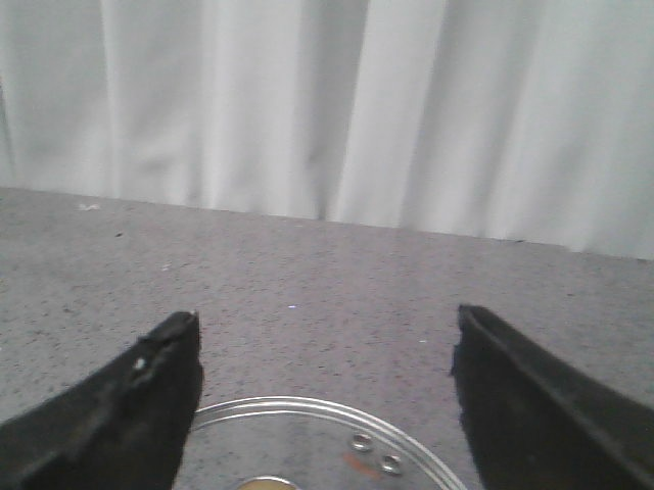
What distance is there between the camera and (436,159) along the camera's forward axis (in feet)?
1.864

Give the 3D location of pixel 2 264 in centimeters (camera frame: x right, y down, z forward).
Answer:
(-31.9, 3.9, 49.9)

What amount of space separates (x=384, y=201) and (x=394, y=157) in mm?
57

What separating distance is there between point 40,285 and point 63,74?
0.284 meters

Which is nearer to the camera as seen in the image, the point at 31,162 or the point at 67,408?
the point at 67,408

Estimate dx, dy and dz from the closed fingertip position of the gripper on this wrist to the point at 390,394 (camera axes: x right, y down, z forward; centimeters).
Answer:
(4.5, 8.8, 24.3)

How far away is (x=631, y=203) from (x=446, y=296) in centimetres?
23.0

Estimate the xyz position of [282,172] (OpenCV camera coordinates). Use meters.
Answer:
(-0.054, -0.063, 0.603)

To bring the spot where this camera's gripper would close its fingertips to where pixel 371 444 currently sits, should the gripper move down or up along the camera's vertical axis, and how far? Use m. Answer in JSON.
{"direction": "down", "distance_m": 0.106}

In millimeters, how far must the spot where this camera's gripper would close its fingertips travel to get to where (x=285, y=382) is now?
264

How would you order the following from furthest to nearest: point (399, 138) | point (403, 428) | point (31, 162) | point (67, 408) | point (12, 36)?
point (31, 162) > point (12, 36) > point (399, 138) > point (403, 428) > point (67, 408)

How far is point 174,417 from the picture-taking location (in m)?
0.072

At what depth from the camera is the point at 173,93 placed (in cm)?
60.3

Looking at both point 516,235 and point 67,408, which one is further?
point 516,235

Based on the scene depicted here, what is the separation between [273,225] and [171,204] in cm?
14.9

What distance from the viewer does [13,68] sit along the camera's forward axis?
2.027ft

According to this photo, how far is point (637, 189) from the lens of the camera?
1.709ft

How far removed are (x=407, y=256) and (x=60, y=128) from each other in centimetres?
46.5

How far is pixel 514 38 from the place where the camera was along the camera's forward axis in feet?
1.662

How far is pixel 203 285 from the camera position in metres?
0.475

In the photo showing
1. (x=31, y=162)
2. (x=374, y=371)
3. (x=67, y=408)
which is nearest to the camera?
(x=67, y=408)

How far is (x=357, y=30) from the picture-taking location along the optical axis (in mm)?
525

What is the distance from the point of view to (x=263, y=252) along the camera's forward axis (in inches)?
21.05

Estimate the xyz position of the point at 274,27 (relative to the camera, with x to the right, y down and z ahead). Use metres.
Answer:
(-0.056, -0.207, 0.530)

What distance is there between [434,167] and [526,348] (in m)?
0.503

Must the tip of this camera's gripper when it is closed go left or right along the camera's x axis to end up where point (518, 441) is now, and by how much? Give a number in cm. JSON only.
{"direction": "right", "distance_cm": 2.6}

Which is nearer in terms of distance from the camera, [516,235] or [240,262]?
[240,262]
